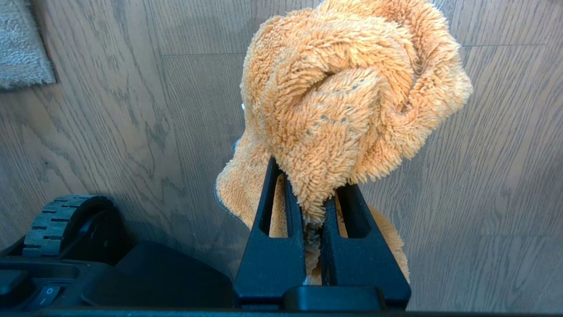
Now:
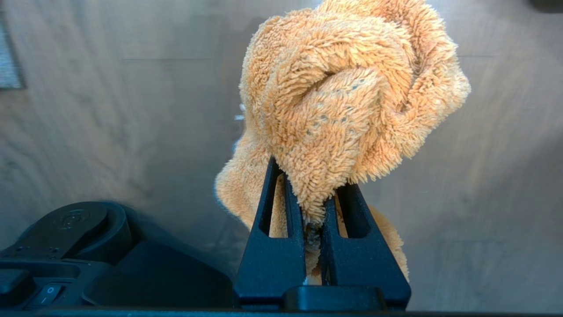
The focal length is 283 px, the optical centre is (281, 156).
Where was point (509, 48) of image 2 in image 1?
[558, 37]
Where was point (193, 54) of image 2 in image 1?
[234, 49]
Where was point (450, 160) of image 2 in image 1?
[490, 153]
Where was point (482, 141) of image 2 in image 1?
[525, 134]
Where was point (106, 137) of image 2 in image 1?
[142, 135]
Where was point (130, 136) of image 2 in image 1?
[167, 133]
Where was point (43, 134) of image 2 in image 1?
[78, 133]
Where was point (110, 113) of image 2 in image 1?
[147, 111]
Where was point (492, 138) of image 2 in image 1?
[535, 131]
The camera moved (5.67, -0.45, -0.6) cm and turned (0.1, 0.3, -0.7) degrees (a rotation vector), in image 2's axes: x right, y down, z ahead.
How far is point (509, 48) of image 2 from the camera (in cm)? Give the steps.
In image 1: (558, 37)
Lens distortion: small
Without the rotation = (558, 37) rotated by (-0.1, -0.3, 0.7) degrees = (556, 42)
Parallax in x = 556 - 509 = 47 px
Pixels from centre = 556 - 281 = 275 px
Depth = (focal length * move right - pixels from centre * move ahead) / parallax = (283 * 5.67 - 275 * (-0.6)) / 47 = (1604.61 - (-165)) / 47 = 1769.61 / 47 = 37.7 cm
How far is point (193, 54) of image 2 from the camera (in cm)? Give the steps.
In image 1: (234, 49)
Lens distortion: small
Without the rotation = (234, 49) rotated by (-0.1, -0.3, 0.7) degrees = (234, 49)
Parallax in x = 234 - 193 = 41 px
Pixels from centre = 234 - 281 = -47 px
Depth = (focal length * move right - pixels from centre * move ahead) / parallax = (283 * 5.67 - (-47) * (-0.6)) / 41 = (1604.61 - 28.2) / 41 = 1576.41 / 41 = 38.4 cm
